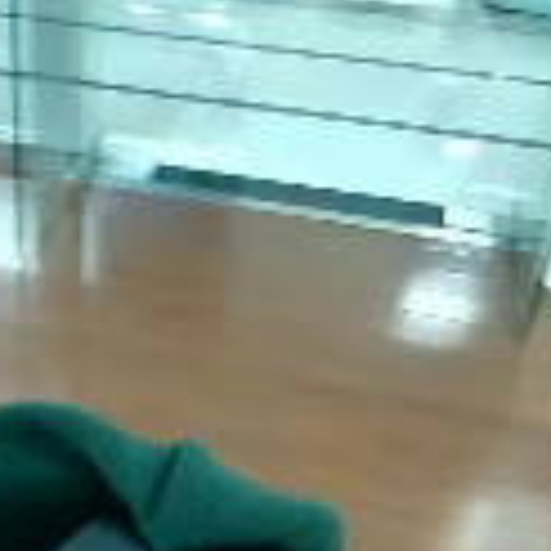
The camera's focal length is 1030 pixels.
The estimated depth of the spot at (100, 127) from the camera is 48.4 inches.
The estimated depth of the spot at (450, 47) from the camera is 43.3 inches.
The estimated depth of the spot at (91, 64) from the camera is 46.9 inches.
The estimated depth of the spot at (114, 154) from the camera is 49.0 inches.
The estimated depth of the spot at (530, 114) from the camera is 43.8 inches.
